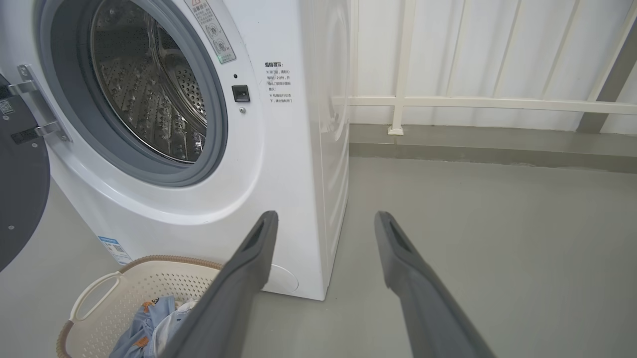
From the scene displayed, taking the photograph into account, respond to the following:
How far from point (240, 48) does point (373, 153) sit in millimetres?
870

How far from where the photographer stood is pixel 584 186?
819 mm

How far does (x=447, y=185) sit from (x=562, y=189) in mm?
382

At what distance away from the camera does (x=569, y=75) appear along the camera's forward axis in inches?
35.97

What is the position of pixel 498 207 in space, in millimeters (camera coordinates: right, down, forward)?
(580, 94, 774)

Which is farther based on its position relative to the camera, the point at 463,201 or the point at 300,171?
the point at 463,201

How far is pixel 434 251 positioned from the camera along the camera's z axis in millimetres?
650

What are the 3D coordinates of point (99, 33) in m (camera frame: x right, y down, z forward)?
(-0.394, -0.263, 0.425)

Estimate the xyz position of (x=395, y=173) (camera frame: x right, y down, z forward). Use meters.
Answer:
(0.310, -0.015, 0.979)

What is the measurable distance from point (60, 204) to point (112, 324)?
2.666 ft

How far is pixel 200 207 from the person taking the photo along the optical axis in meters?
0.471

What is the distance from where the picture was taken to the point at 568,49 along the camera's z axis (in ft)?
2.849

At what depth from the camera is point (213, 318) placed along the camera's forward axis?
0.182ft

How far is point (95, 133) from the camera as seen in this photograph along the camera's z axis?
437 millimetres

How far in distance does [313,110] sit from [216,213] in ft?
0.904

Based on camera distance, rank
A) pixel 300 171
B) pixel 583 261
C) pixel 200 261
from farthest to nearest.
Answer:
1. pixel 583 261
2. pixel 200 261
3. pixel 300 171

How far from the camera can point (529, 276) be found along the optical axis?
0.563 meters

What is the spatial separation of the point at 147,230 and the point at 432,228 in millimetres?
731

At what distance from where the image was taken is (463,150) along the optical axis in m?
0.990

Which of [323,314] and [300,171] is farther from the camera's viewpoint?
[323,314]

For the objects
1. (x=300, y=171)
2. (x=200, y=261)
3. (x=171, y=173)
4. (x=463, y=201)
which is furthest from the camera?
(x=463, y=201)

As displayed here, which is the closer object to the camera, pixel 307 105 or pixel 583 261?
pixel 307 105

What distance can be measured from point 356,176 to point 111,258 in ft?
2.769
